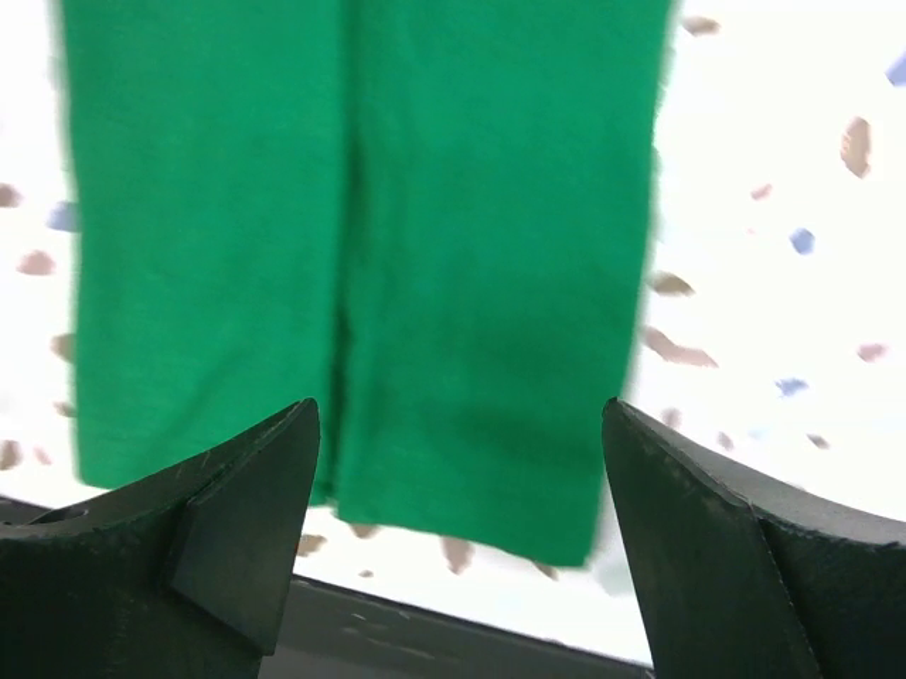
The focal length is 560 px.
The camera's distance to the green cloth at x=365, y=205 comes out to 197 mm.
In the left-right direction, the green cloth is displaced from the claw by 34 mm to the left.
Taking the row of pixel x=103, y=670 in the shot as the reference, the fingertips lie above it.
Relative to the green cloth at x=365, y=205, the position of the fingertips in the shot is lower.
